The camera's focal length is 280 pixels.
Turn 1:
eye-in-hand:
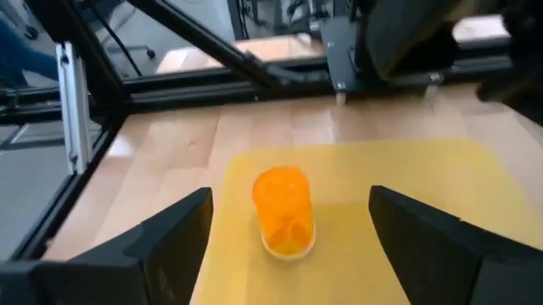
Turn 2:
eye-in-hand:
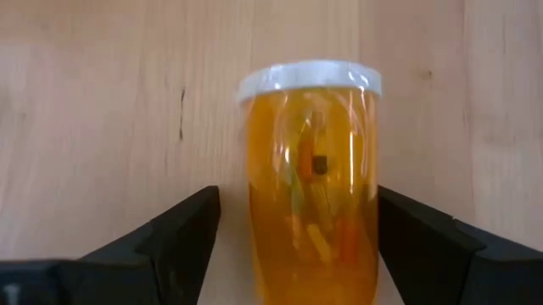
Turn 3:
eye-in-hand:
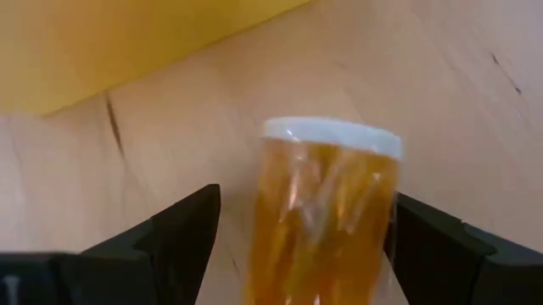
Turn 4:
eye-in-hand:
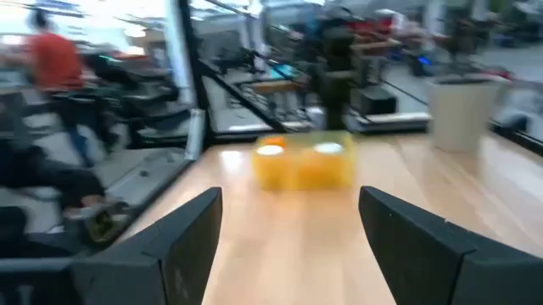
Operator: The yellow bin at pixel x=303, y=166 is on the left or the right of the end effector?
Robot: right
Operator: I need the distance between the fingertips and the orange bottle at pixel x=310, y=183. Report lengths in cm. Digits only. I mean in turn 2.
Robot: 2.8
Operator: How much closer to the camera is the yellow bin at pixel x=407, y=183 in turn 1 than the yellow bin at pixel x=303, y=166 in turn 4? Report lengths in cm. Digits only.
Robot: 23.2
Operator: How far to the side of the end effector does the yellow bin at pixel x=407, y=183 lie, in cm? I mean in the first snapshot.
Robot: right 11.5
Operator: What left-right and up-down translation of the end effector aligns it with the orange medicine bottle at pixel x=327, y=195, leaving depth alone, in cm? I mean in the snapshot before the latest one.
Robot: right 0.7; up 1.3
